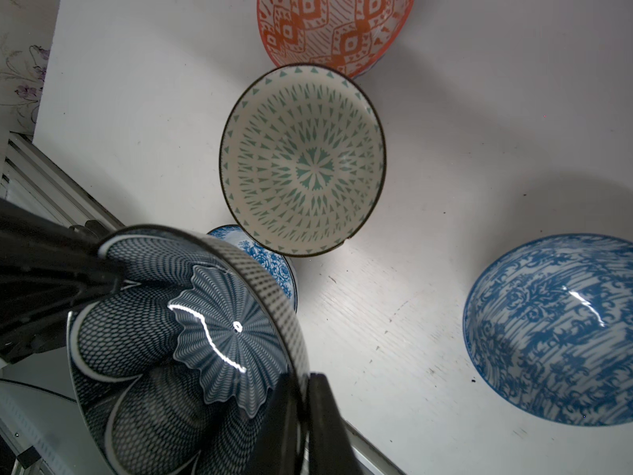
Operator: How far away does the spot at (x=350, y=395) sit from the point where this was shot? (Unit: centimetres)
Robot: 28.8 cm, roughly.
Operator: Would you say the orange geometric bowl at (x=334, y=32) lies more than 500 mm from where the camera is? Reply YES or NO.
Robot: NO
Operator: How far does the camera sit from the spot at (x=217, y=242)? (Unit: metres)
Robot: About 0.088 m from the camera.
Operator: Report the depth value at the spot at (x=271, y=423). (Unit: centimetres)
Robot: I'd say 7.1 cm.
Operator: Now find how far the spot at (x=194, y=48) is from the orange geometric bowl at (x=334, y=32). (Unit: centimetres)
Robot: That's roughly 15.9 cm.
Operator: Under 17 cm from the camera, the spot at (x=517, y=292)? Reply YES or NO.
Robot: NO
